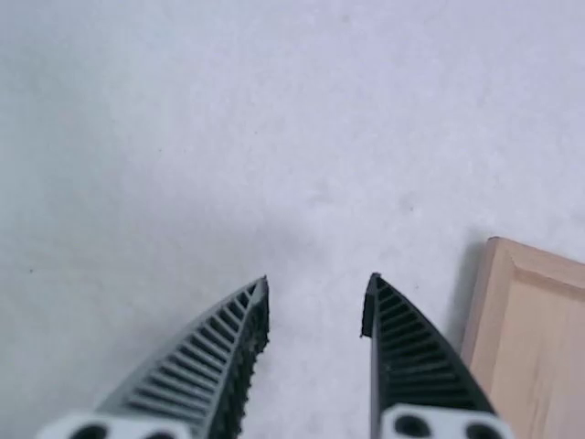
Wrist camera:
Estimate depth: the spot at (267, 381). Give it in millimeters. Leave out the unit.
151

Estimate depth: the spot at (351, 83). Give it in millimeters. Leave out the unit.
175

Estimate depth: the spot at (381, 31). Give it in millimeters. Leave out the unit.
180

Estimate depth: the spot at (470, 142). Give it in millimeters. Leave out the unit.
173

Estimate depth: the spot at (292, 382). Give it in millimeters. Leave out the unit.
152

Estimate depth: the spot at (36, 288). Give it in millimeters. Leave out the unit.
153

